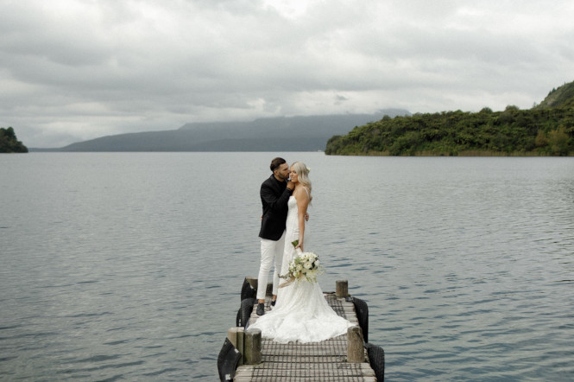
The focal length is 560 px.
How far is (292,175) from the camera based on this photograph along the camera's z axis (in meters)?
11.6

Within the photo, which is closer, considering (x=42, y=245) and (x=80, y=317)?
(x=80, y=317)

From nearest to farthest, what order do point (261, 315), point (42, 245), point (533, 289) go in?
point (261, 315) < point (533, 289) < point (42, 245)

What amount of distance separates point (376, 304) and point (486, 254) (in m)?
9.53

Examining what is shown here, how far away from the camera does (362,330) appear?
13133mm

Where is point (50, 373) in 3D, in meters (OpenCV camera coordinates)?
(-5.00, 3.86, 11.92)

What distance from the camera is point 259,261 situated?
76.8 ft

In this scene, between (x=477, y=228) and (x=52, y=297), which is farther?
(x=477, y=228)

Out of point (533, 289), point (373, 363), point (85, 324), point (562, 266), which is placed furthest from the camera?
point (562, 266)

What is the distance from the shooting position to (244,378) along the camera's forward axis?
8.71m

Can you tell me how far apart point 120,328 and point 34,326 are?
2362 mm

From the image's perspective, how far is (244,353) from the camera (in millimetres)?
9305

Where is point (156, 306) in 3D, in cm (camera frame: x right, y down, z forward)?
(-384, 340, 1662)

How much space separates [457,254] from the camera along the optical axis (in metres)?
24.2

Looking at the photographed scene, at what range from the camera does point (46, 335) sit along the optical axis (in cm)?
1414

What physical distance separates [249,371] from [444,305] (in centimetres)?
906

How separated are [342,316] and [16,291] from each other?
11720 mm

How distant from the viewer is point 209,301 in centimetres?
1733

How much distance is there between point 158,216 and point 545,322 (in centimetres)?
2866

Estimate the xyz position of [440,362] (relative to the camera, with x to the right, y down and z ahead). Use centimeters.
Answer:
(334, 372, 1225)

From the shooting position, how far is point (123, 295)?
17875 mm

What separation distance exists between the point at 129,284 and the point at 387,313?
893cm

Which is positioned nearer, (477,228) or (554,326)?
(554,326)
